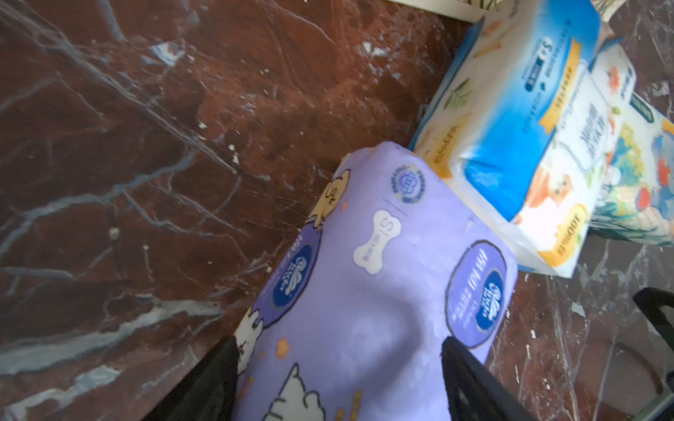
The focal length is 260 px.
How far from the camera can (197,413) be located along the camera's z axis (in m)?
0.071

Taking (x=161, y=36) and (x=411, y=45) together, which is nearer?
(x=161, y=36)

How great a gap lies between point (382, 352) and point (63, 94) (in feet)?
0.516

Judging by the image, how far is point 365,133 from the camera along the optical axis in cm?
15.8

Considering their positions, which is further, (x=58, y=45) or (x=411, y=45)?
(x=411, y=45)

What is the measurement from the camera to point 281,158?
13.9 cm

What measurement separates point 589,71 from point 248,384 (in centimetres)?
20.2

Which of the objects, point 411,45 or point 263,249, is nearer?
point 263,249

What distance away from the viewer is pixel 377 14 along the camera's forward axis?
0.525 feet

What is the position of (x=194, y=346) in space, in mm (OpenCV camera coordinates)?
(-68, 61, 126)

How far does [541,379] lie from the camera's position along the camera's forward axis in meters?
0.233

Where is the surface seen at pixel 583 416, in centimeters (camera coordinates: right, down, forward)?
(25.3, 19.7, 26.0)

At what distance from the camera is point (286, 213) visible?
0.463ft

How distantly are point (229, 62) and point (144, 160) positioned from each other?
59mm

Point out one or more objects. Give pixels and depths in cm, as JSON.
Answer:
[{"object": "purple pack", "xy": [373, 288], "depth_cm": 9.3}]

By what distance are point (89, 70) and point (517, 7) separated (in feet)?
0.663

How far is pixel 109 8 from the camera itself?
0.110 metres

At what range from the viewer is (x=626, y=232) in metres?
0.211
